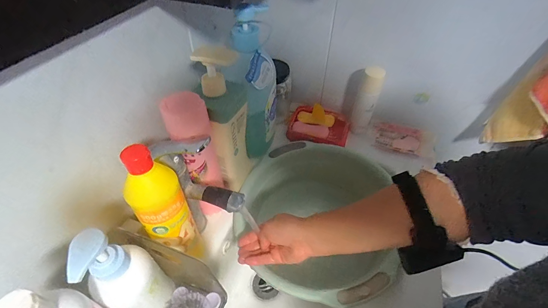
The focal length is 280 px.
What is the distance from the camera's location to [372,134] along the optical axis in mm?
669

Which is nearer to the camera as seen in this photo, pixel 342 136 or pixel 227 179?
pixel 227 179

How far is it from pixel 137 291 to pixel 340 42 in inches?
22.18

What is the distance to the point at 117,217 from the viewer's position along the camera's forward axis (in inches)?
14.02

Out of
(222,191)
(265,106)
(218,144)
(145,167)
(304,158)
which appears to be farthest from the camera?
(304,158)

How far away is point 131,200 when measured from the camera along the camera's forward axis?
1.002ft

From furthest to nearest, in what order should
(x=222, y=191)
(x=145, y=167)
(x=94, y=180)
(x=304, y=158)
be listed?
(x=304, y=158), (x=222, y=191), (x=94, y=180), (x=145, y=167)

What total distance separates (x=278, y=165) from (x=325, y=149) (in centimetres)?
10.2

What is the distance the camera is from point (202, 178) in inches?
16.95

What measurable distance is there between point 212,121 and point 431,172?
295mm

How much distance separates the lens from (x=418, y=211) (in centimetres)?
34.0

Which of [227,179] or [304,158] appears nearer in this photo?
[227,179]

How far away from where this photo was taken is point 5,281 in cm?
27.2

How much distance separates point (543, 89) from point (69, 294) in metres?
0.692

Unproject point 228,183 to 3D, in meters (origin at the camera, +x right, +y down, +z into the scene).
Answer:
(-0.085, 0.056, 0.514)

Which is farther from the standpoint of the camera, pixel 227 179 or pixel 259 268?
pixel 227 179

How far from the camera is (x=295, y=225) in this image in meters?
0.375

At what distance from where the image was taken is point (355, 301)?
0.392m

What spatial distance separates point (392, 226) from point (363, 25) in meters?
0.386

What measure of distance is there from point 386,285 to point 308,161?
273mm

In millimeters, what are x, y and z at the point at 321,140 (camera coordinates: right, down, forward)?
(109, -32, 626)

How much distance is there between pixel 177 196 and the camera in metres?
0.339

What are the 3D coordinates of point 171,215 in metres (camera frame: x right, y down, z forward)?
(-0.124, 0.075, 0.332)
